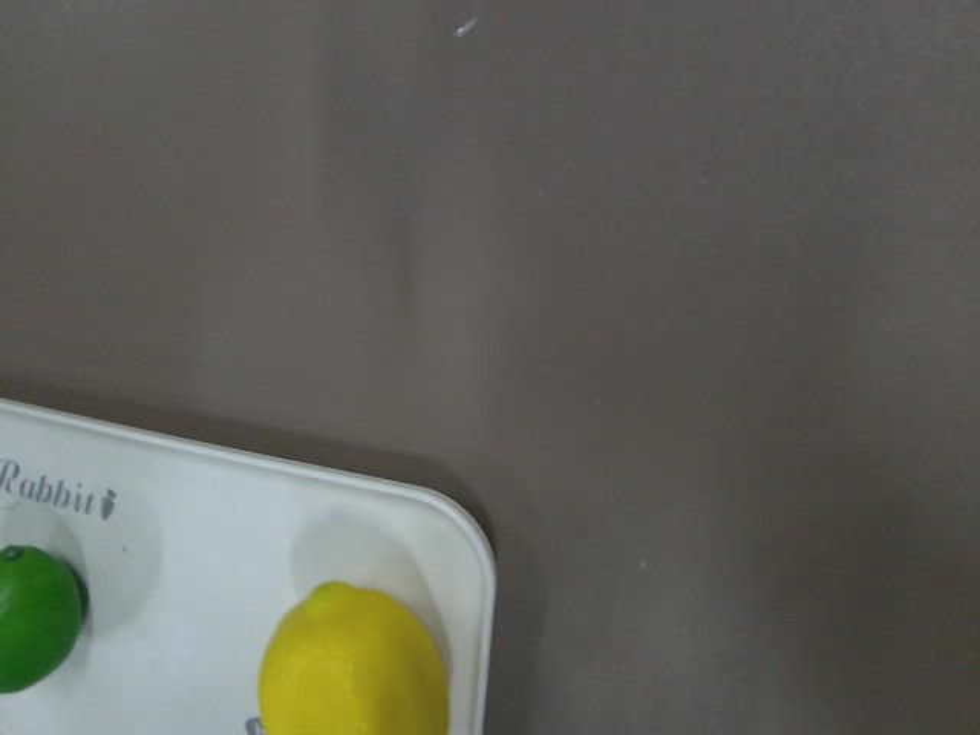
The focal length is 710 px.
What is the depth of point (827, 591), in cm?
23.8
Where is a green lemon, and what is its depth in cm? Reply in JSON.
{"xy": [39, 585], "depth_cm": 32.1}
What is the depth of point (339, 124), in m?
0.262
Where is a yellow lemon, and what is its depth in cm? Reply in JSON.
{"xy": [352, 665], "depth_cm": 24.3}
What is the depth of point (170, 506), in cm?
32.2
